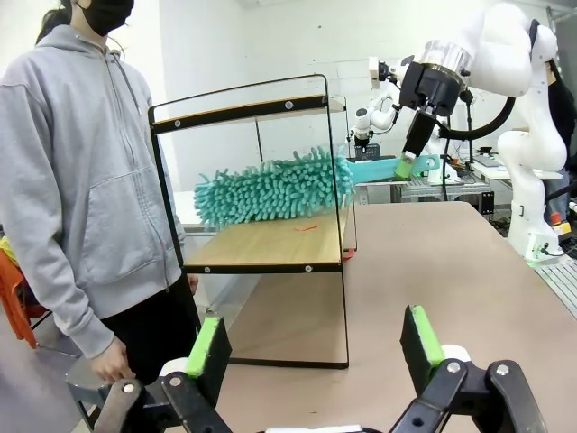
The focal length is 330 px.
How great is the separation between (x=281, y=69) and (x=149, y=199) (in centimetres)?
289.8

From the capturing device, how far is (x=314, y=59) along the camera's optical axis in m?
3.033

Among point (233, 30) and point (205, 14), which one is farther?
point (233, 30)

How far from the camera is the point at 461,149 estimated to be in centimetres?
255.3

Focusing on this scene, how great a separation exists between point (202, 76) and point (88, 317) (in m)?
2.213

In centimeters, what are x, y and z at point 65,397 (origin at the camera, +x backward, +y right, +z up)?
(-115.2, -108.3, -85.1)

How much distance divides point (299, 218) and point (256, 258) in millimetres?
150

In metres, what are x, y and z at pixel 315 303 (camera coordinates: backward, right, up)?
(-0.574, 0.048, -0.147)

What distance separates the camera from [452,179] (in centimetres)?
184.6

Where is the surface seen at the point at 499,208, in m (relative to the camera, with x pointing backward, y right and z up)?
(-3.262, 2.451, 0.148)

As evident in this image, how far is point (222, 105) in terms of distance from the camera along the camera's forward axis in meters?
0.329

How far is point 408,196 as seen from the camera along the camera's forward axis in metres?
1.946

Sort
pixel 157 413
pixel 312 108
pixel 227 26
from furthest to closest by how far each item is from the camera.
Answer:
pixel 227 26 > pixel 312 108 > pixel 157 413

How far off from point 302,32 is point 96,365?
333.7 cm

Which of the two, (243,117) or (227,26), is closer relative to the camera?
(243,117)

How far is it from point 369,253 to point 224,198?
376 mm

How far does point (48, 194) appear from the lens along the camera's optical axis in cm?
42.5

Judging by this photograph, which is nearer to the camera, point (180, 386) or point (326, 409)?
point (180, 386)

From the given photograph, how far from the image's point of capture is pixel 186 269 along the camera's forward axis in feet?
1.313

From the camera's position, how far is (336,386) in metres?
0.376

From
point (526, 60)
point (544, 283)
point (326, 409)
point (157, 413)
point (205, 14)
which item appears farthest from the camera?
point (205, 14)

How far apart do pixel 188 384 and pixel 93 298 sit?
0.553m

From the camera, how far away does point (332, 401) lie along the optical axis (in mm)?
353
